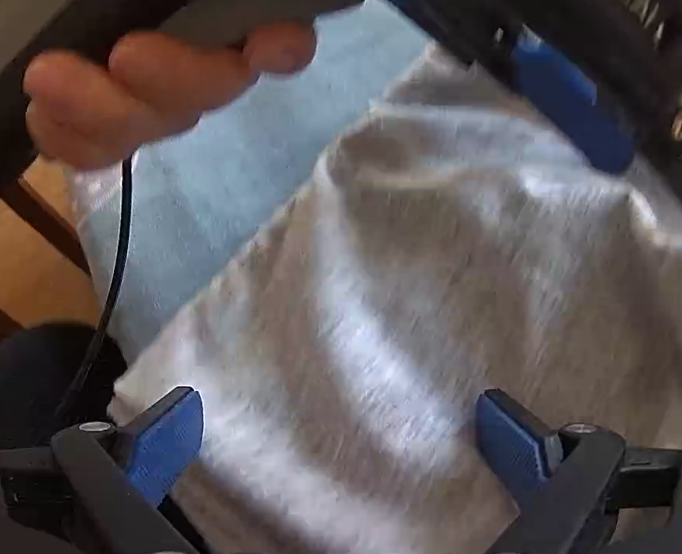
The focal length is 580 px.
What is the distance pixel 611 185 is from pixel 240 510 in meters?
0.148

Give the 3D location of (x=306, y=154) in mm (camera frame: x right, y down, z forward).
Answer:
(-15, -53, 245)

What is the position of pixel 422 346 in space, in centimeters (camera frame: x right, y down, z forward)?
(2.4, 2.0, 16.6)

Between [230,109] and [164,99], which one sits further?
[230,109]

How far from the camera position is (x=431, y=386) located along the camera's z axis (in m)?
0.158

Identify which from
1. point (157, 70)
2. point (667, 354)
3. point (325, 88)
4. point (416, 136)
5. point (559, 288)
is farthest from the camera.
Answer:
point (325, 88)

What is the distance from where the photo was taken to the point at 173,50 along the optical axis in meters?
0.118

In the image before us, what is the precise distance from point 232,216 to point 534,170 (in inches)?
4.84

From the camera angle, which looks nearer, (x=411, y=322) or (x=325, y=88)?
(x=411, y=322)

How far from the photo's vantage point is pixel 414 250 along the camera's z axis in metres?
0.184

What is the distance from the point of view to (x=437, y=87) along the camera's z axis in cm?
22.2

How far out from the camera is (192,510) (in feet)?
0.518

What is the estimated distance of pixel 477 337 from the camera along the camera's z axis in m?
0.163

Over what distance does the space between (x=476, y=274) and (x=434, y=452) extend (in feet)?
0.185

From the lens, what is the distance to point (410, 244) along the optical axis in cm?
18.6

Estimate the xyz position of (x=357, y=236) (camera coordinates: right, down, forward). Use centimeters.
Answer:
(0.5, -1.4, 19.3)

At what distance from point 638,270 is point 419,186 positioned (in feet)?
0.256

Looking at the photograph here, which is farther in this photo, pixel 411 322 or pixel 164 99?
pixel 411 322

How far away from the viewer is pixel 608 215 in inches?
6.37

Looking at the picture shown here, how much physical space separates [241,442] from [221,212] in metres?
0.112

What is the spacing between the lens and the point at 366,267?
0.609 feet

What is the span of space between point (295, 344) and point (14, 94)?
0.107m

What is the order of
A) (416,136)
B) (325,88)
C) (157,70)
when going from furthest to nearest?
(325,88) → (416,136) → (157,70)
